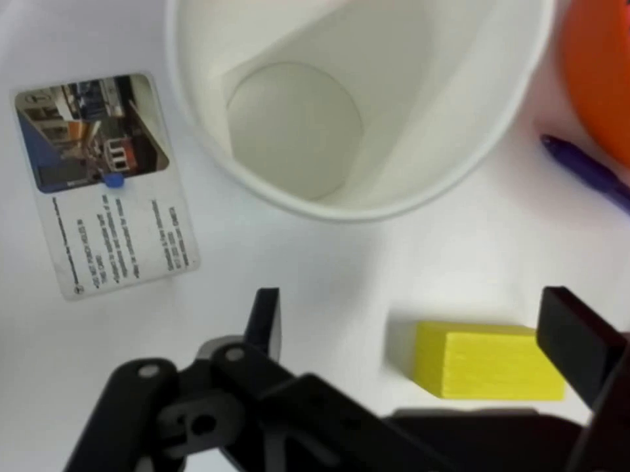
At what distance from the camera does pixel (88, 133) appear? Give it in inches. about 7.5 inches
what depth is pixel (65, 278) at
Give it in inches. about 7.4 inches
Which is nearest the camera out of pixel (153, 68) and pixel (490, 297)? pixel (153, 68)
